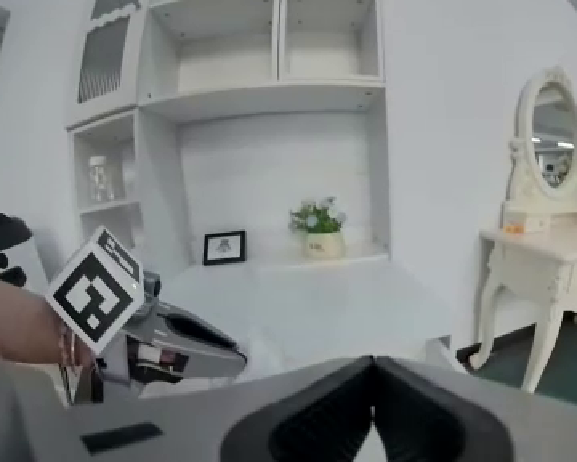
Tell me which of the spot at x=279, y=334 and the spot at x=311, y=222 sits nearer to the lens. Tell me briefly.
The spot at x=279, y=334, by the look of it.
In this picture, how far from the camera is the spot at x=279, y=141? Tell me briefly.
86 cm from the camera.
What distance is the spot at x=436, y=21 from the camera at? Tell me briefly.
About 68 cm from the camera.
